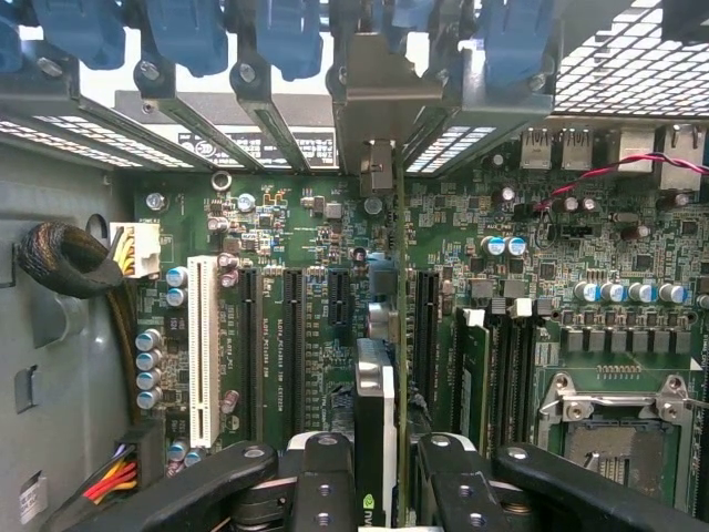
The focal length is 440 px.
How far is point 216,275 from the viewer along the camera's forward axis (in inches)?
7.77

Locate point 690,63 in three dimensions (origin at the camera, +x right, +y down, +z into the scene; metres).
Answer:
(0.090, -0.055, 0.115)

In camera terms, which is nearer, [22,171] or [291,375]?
[22,171]

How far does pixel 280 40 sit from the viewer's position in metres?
0.080

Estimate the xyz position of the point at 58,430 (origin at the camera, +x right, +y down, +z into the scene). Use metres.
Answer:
(-0.111, 0.060, 0.162)

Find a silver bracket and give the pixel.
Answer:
[377, 105]

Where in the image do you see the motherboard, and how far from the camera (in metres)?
[533,255], 0.205 metres

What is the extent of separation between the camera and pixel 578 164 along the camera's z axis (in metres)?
0.187

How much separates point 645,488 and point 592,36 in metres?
0.218

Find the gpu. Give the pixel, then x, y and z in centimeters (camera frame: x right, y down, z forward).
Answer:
(373, 400), at (0.5, 3.5, 11.7)

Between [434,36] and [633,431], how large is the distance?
0.212 metres

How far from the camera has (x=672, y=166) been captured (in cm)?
17.3

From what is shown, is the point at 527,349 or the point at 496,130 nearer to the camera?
the point at 496,130

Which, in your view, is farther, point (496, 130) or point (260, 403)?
point (260, 403)

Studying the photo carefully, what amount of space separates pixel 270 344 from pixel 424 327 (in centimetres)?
7.3

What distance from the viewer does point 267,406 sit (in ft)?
0.684

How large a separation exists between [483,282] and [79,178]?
0.176 metres

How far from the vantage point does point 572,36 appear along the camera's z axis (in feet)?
0.314

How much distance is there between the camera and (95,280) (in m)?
0.151

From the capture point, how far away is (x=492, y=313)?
187mm
